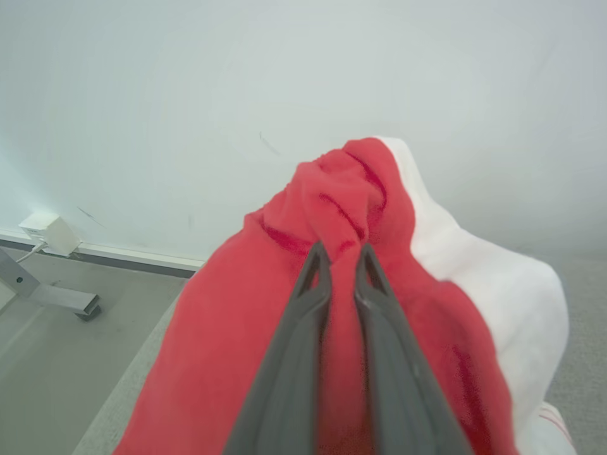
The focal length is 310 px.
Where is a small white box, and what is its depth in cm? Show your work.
Pixel: (43, 226)
Edge pixels: (32, 214), (70, 252)
Size in the image = sqrt((70 - 32)^2 + (252 - 214)^2) = 54 px
Real size ≈ 10.1 cm
Distance from the camera = focal length * real size / size in the image = 310 * 10.1 / 54 = 58.0 cm
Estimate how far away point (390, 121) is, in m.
0.340
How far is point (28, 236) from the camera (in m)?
0.624
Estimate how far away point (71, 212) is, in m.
0.552
